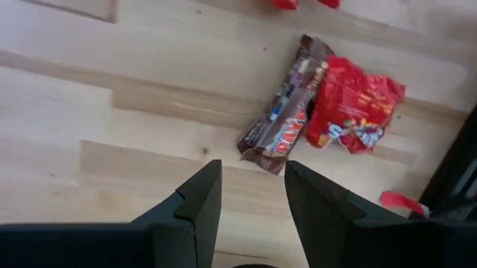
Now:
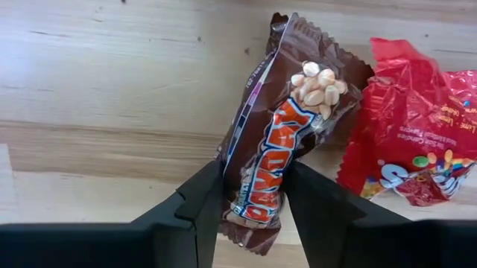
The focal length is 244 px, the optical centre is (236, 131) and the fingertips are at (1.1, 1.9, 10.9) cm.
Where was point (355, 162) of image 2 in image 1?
[316, 122]
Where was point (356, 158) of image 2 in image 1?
[317, 120]
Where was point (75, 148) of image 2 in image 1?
[151, 96]
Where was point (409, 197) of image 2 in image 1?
[348, 148]
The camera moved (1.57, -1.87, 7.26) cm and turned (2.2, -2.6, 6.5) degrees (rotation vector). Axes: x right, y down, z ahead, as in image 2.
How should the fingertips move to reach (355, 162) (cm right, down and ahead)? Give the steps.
In image 1: (316, 122)
Lens distortion: small
Corrected for the turn = (316, 122) rotated by (-2.2, 2.6, -6.5) degrees = (327, 122)
Shift in y = 122 − 162 = -40 px
Pixels from centre = 122 − 131 = -9 px
Depth = (focal length × move down − pixels from centre × move ahead) / shift = (244 × (-1.87) − (-9) × 7.26) / (-40) = (-456.28 − (-65.34)) / (-40) = -390.94 / (-40) = 9.8 cm
Right of the camera = (x − centre x) × depth / focal length = (355 − 236) × 9.8 / 244 = 4.8 cm
Down from the camera = (y − centre y) × depth / focal length = (162 − 131) × 9.8 / 244 = 1.2 cm
From the fingertips = (right, down, depth) − fingertips = (4.8, 1.2, 9.8) − (1.1, 1.9, 10.9) = (3.7, -0.7, -1.1) cm
If I closed now, would that point be between the fingertips? maybe
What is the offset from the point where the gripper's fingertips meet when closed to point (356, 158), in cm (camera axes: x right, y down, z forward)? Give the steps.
In image 1: (317, 120)
Lens distortion: small
Corrected for the turn = (317, 120) rotated by (-2.2, 2.6, -6.5) degrees = (328, 119)
Shift in y = 119 − 158 = -39 px
Pixels from centre = 119 − 131 = -12 px
Depth = (focal length × move down − pixels from centre × move ahead) / shift = (244 × (-1.87) − (-12) × 7.26) / (-39) = (-456.28 − (-87.12)) / (-39) = -369.16 / (-39) = 9.5 cm
Right of the camera = (x − centre x) × depth / focal length = (356 − 236) × 9.5 / 244 = 4.7 cm
Down from the camera = (y − centre y) × depth / focal length = (158 − 131) × 9.5 / 244 = 1.1 cm
From the fingertips = (right, down, depth) − fingertips = (4.7, 1.1, 9.5) − (1.1, 1.9, 10.9) = (3.6, -0.8, -1.4) cm
If I closed now, would that point be between the fingertips? maybe
